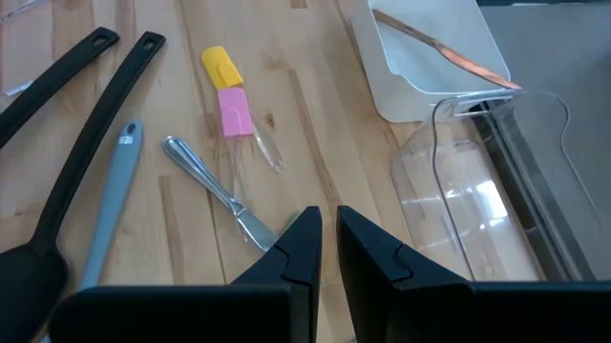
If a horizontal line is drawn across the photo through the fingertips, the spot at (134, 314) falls below it.
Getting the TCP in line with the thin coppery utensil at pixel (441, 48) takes 16 cm to the right and 6 cm up.
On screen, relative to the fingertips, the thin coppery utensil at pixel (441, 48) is higher.
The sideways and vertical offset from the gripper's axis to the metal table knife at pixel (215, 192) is 10 cm to the left and 8 cm down.
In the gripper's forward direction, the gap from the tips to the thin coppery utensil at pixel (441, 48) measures 32 cm.
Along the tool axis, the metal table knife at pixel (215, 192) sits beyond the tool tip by 19 cm.
